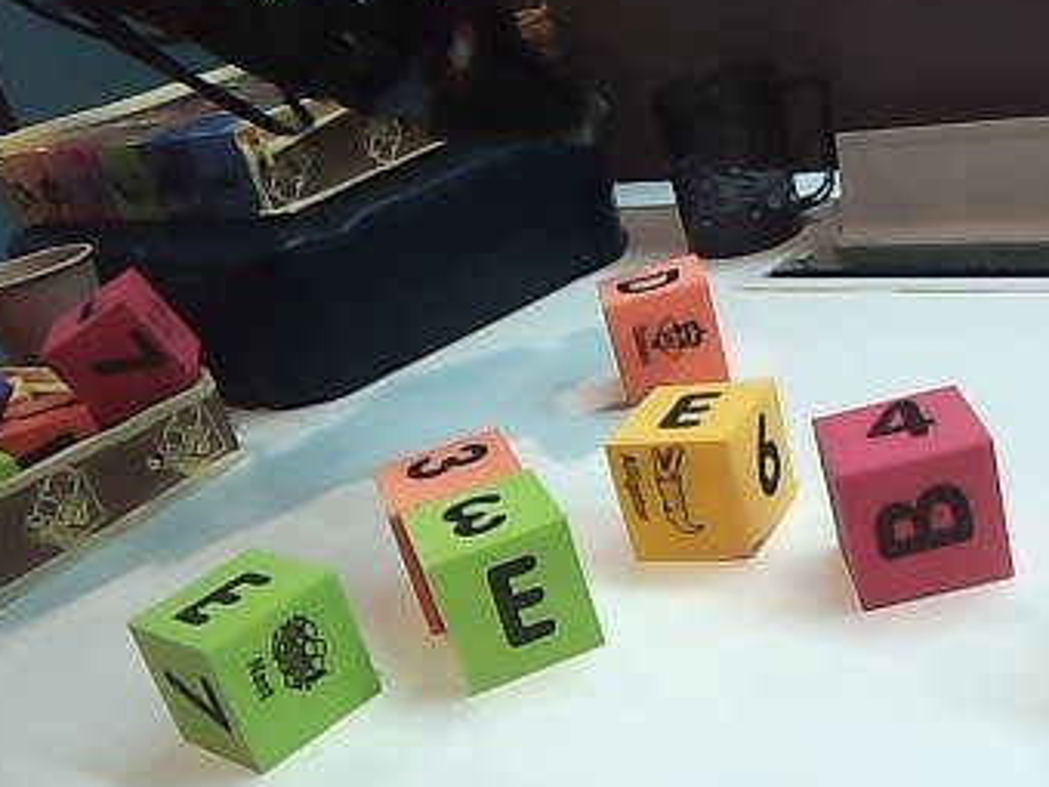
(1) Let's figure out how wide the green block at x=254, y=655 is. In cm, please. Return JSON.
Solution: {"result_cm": 6.8}
